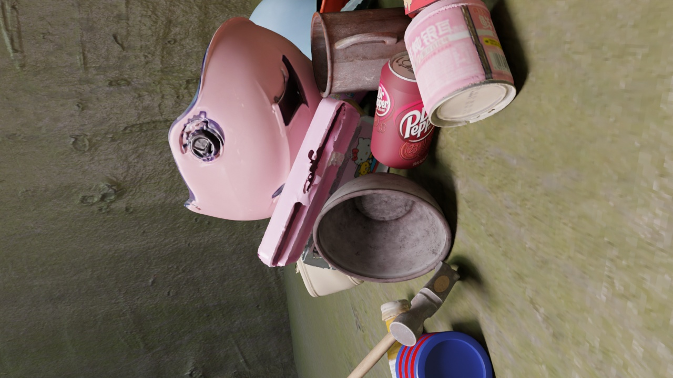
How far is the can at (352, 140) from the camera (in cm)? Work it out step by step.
Opposite edges: (344, 98), (332, 193)
True size: about 13.9 cm
Apparent size = sqrt((344 - 332)^2 + (193 - 98)^2) = 96 px
Focal length: about 480 px
Distance = focal length * true size / apparent size = 480 * 13.9 / 96 = 69.5 cm
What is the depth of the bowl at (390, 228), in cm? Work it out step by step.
Opposite edges: (312, 229), (450, 229)
True size: about 15.1 cm
Apparent size = 450 - 312 = 138 px
Distance = focal length * true size / apparent size = 480 * 15.1 / 138 = 52.5 cm
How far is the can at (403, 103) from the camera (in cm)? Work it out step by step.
Opposite edges: (406, 51), (393, 168)
True size: about 12.0 cm
Apparent size = sqrt((406 - 393)^2 + (168 - 51)^2) = 118 px
Distance = focal length * true size / apparent size = 480 * 12.0 / 118 = 48.8 cm
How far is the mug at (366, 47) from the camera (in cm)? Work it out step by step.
Opposite edges: (311, 50), (405, 50)
True size: about 10.1 cm
Apparent size = 405 - 311 = 94 px
Distance = focal length * true size / apparent size = 480 * 10.1 / 94 = 51.6 cm
